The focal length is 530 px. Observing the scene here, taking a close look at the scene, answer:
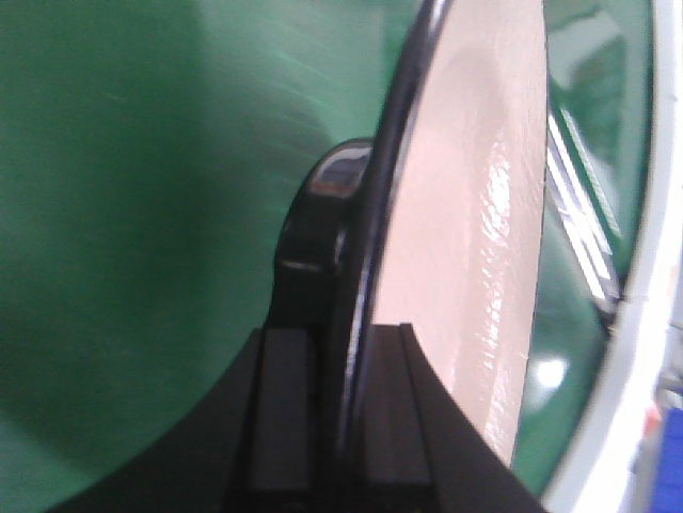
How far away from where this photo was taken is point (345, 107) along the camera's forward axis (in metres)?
0.362

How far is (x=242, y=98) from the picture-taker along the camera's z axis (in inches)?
12.10

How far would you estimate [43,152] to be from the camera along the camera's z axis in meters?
0.235

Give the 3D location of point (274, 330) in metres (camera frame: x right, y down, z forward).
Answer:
(-0.009, 0.018, 0.100)

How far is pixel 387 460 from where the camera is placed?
0.073 metres

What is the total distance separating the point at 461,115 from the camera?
189 mm

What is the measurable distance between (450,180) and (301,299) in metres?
0.118

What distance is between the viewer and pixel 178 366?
245mm

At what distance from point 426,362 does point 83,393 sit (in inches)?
6.86

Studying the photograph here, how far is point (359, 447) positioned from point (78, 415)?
0.178 meters

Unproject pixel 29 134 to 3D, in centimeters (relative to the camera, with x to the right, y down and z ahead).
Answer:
(-12.8, -4.3, 23.3)

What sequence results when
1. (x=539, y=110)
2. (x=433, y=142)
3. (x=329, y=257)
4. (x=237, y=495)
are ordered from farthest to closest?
1. (x=539, y=110)
2. (x=433, y=142)
3. (x=329, y=257)
4. (x=237, y=495)

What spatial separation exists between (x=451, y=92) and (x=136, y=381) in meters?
0.176

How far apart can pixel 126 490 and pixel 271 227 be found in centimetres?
25.4

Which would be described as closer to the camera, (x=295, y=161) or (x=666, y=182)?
(x=295, y=161)

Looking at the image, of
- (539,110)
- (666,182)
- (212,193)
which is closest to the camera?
(539,110)

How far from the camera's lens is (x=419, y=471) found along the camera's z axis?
0.071 meters

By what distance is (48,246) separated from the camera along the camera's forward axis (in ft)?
0.747

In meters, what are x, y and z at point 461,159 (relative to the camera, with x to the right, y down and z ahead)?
(0.052, -0.028, 0.202)

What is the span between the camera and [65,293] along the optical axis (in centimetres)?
22.4

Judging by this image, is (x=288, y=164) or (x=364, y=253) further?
(x=288, y=164)

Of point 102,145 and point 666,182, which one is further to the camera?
point 666,182

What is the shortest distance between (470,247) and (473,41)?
0.090 metres
